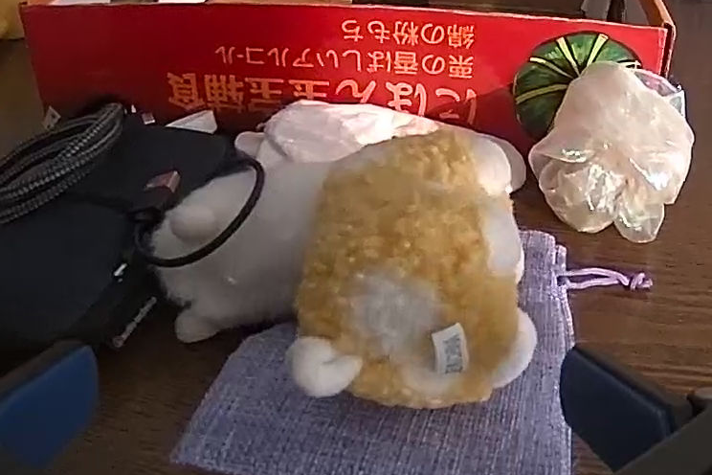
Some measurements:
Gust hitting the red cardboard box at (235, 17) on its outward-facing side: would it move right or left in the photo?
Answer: Right.
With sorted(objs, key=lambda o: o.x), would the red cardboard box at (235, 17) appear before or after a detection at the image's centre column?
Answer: Before.
